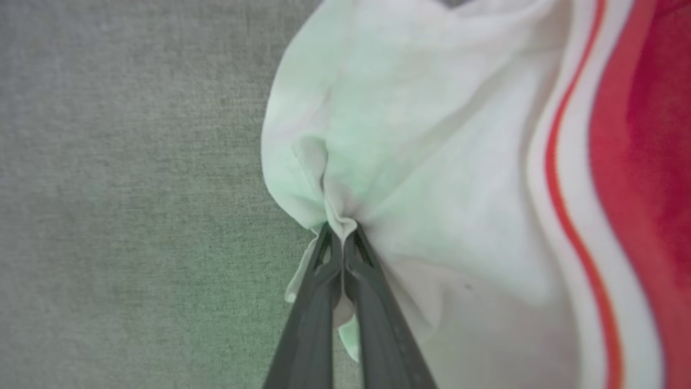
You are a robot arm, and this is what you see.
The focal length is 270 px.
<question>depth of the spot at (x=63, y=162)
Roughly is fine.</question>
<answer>0.09m</answer>
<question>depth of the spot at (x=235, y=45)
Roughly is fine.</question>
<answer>0.09m</answer>
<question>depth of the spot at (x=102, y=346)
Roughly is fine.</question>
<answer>0.11m</answer>
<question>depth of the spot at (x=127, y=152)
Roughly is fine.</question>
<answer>0.09m</answer>
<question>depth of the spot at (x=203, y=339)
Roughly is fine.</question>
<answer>0.11m</answer>
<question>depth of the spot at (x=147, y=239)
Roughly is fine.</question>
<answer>0.10m</answer>
